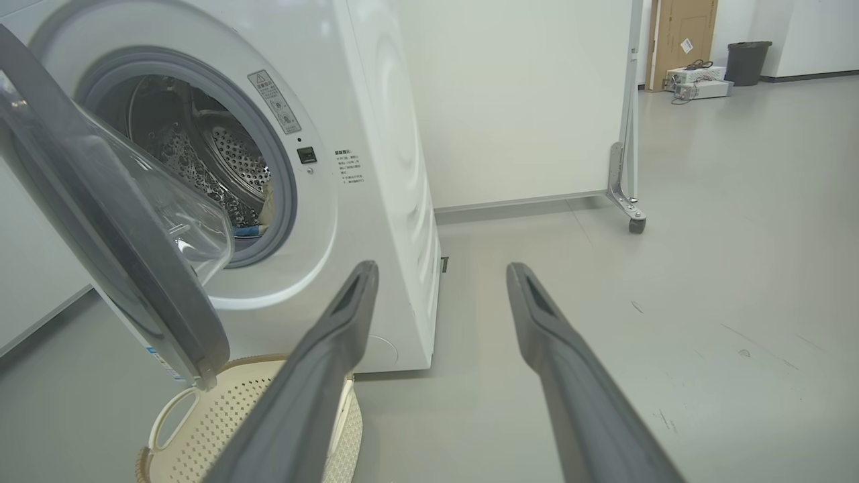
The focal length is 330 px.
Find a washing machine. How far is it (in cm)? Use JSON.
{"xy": [255, 89], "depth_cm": 38.3}
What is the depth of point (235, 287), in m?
0.55
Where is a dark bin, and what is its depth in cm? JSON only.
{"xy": [747, 52], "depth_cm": 209.6}
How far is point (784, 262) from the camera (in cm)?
72.7
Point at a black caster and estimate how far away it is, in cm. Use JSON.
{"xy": [636, 223], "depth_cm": 91.2}
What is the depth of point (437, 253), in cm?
89.1
